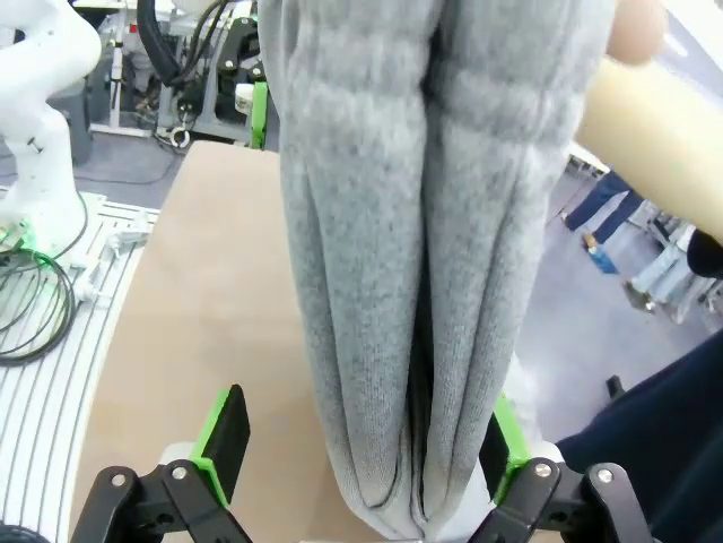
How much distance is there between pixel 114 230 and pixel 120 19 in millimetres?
2089

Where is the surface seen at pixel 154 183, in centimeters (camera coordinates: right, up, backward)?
(-116.3, 55.5, -204.5)

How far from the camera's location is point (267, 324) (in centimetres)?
52.3

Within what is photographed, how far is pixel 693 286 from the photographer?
2660mm

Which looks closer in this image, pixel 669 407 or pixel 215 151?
pixel 669 407

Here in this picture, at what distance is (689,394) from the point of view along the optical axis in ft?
1.204

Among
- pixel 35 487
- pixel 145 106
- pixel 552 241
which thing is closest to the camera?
pixel 35 487

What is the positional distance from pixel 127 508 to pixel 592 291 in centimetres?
307.3

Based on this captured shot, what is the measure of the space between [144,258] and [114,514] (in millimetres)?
525

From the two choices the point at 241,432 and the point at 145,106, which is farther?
the point at 145,106

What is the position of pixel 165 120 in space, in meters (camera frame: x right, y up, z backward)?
(-1.284, 1.061, -2.317)

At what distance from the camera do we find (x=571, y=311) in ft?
7.732

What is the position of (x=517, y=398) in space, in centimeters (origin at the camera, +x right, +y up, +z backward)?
(23.5, -17.4, -57.2)

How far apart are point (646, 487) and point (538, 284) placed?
2.206 metres

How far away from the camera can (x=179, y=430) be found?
0.386 m

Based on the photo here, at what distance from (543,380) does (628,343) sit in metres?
1.048

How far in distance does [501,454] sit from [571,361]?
89.23 inches

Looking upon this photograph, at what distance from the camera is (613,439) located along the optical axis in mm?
461

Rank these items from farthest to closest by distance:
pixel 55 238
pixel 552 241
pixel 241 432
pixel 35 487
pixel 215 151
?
pixel 552 241
pixel 215 151
pixel 55 238
pixel 35 487
pixel 241 432

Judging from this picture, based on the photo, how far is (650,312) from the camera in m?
2.782

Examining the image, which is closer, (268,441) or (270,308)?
(268,441)

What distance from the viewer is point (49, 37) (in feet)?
1.355

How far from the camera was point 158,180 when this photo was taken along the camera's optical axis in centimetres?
207.6
